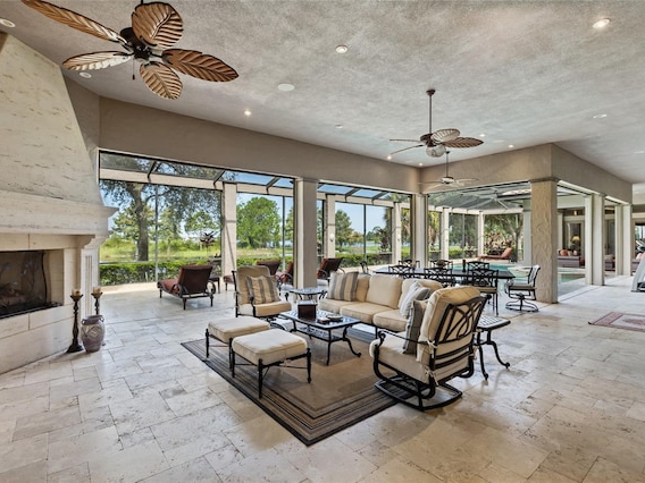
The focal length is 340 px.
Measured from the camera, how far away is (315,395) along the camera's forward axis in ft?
10.8

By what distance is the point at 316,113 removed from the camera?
6132 millimetres

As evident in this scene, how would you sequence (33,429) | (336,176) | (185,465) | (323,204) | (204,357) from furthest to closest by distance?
(323,204) → (336,176) → (204,357) → (33,429) → (185,465)

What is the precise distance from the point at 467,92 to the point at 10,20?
5.75m

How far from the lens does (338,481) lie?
2128 millimetres

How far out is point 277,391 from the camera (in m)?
3.36

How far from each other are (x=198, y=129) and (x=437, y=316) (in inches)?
220

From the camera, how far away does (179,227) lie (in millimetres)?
10623

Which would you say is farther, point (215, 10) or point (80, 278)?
point (80, 278)

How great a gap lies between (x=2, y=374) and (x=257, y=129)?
5.57 meters

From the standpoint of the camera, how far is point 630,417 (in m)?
2.96

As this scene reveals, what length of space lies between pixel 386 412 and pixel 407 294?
2.06 m

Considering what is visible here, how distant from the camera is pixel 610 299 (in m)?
8.60

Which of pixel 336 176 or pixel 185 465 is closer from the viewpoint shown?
pixel 185 465

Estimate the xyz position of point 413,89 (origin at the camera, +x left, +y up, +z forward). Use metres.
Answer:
(-1.35, 2.28, 5.05)

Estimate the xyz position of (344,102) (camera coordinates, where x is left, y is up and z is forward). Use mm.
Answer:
(-360, 2308, 5595)

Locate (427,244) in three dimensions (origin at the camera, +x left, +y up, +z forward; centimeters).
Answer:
(-339, -9, 1097)

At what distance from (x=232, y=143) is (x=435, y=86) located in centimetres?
397

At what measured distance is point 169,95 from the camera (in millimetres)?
3507

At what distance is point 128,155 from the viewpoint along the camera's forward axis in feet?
19.0

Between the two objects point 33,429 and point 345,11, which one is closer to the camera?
point 33,429

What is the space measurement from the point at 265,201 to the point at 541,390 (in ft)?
32.1

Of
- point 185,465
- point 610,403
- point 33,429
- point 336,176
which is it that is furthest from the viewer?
point 336,176
